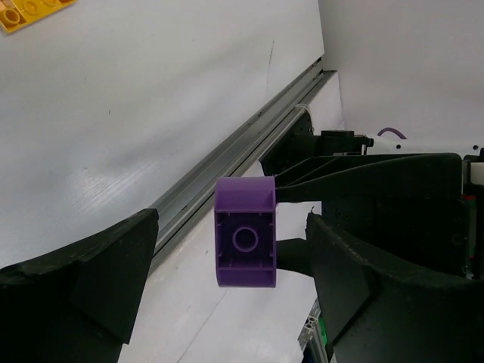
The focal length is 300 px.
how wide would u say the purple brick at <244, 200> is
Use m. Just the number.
0.032
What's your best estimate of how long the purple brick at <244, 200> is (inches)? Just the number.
2.4
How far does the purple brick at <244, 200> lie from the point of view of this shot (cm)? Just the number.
15.7
